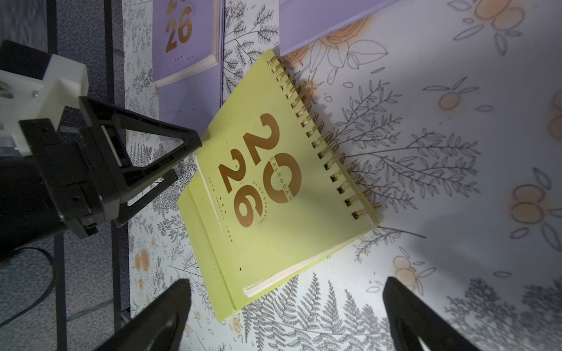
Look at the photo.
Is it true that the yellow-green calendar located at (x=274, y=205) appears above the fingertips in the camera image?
Yes.

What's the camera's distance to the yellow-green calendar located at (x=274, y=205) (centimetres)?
15.9 cm.

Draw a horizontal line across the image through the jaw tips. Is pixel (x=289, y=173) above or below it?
Above.

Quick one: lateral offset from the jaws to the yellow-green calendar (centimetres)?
0.9 cm left.

